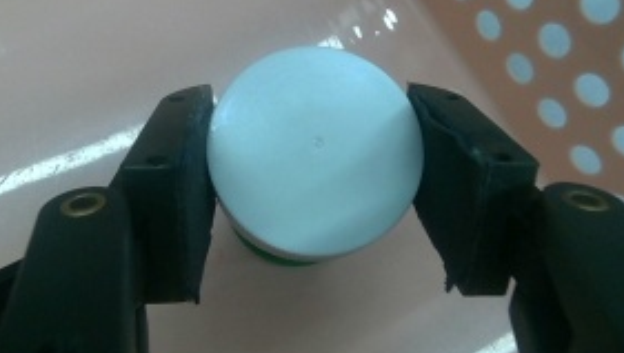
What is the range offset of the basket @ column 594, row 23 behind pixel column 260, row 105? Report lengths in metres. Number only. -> 0.026
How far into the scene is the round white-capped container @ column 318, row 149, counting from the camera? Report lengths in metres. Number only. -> 0.082
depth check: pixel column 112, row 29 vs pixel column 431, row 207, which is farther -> pixel column 112, row 29
